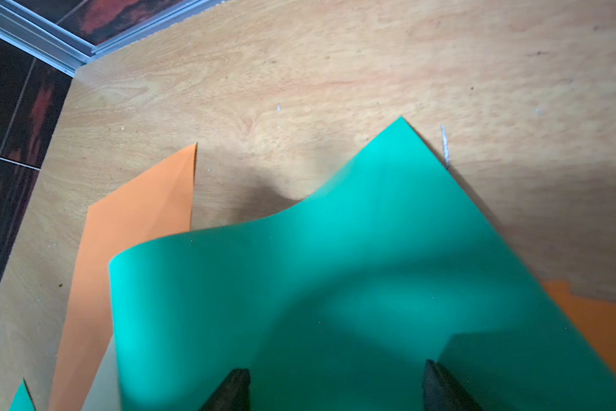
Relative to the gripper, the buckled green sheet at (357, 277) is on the right.
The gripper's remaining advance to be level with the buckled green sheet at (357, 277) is 0.029 metres.
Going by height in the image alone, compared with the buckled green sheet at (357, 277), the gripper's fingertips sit lower.
